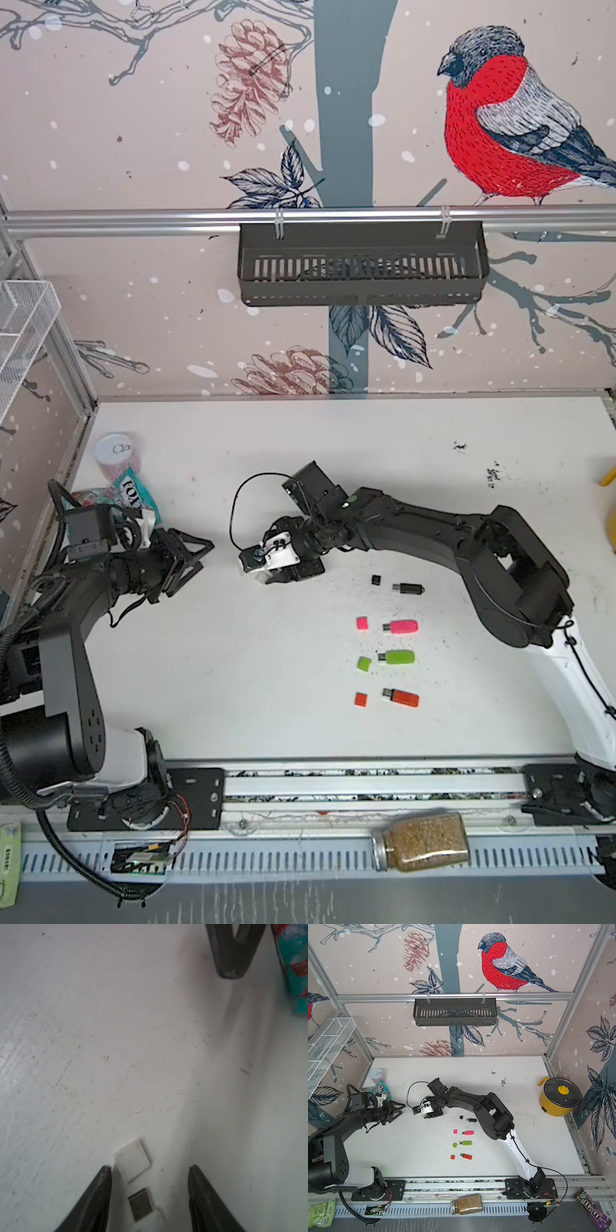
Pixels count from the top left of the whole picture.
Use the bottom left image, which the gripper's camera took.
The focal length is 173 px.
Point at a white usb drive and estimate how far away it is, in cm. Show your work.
Location: (141, 1205)
Edge pixels: (133, 1216), (158, 1209)
Apparent span = √((158 − 133)² + (1216 − 1209)²) = 26 px
True span ≈ 1.5 cm
Depth = focal length × true span ÷ apparent span = 173 × 1.5 ÷ 26 = 10.0 cm
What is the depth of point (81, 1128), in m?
0.103
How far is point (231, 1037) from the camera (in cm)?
16.0
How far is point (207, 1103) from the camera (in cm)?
13.6
